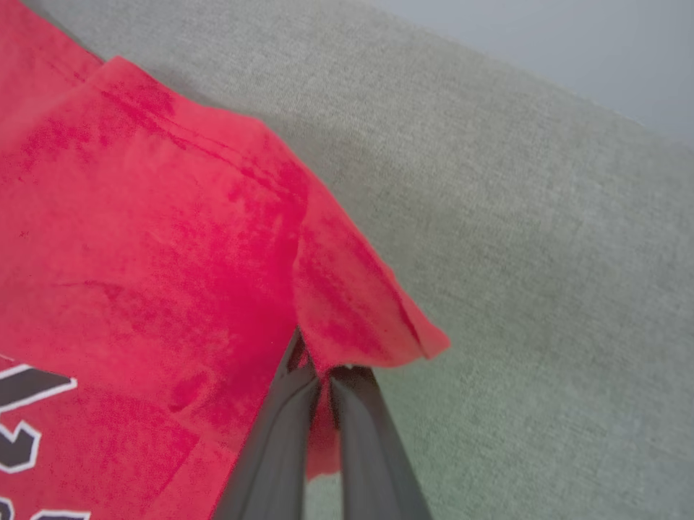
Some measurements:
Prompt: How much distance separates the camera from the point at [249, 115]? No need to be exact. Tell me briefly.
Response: Looking through the camera, the point at [249, 115] is about 18 cm away.

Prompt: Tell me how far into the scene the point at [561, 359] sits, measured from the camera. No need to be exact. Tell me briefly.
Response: The camera is separated from the point at [561, 359] by 17 cm.

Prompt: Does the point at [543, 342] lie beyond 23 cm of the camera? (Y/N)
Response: N

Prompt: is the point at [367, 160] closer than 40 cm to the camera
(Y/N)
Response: Y

